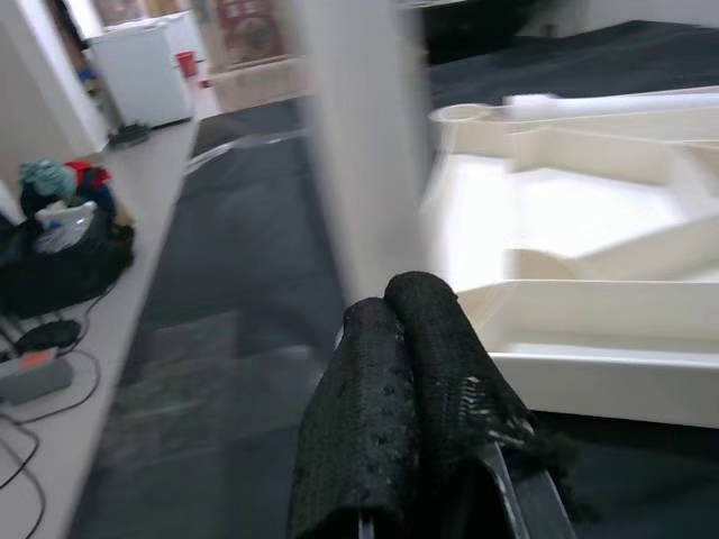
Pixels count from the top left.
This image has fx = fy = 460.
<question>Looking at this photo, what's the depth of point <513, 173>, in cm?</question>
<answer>about 35.3 cm</answer>
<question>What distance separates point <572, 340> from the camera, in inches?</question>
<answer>about 8.5 in</answer>
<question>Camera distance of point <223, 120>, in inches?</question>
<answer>about 28.0 in</answer>
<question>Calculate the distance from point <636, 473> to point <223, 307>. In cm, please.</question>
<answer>about 24.2 cm</answer>
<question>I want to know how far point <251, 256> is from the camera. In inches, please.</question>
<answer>about 13.8 in</answer>
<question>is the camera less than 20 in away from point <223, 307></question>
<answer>yes</answer>
